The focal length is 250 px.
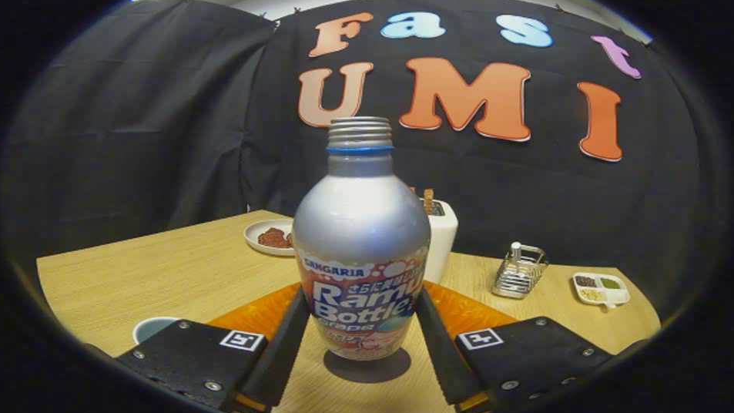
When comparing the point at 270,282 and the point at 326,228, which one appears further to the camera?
the point at 270,282

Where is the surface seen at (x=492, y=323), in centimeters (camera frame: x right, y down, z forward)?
(5.7, 6.0, 9.2)

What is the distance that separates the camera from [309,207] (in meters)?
0.106

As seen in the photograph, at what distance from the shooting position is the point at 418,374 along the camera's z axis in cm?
20.8

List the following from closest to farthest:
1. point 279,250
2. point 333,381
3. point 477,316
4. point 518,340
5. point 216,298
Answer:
point 518,340 < point 477,316 < point 333,381 < point 216,298 < point 279,250

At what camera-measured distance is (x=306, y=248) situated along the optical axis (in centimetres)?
10.5

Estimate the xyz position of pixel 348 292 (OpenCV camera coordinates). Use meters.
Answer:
(-0.008, 0.043, 0.105)

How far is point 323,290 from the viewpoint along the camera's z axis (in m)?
0.109

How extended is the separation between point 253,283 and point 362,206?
338mm

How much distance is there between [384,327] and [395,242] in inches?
2.40

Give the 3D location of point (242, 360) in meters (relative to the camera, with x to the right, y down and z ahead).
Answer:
(-0.040, 0.059, 0.061)

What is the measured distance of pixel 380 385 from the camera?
0.192m

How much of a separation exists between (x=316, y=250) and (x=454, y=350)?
0.236 feet

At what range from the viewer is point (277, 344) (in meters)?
0.079

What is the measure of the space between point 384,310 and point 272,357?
6.0 cm

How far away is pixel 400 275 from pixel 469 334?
0.043 meters

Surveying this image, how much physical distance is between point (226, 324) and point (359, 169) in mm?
101

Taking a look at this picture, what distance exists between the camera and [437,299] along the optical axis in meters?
0.122

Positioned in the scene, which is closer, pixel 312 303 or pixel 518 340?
pixel 518 340

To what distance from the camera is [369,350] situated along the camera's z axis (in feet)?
0.425

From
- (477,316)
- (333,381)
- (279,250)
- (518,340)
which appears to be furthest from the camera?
(279,250)

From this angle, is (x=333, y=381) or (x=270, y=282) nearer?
(x=333, y=381)

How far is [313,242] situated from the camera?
3.98 inches
